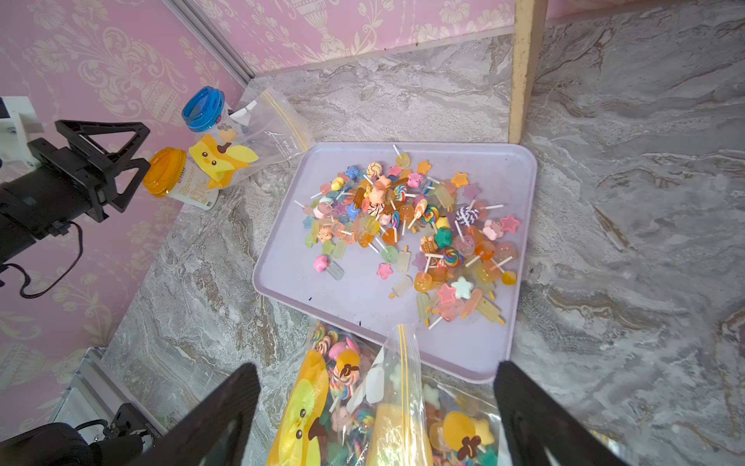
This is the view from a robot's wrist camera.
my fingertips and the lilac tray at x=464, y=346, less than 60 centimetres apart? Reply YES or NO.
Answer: YES
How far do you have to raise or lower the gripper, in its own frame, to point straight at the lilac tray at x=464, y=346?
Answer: 14.6 centimetres down
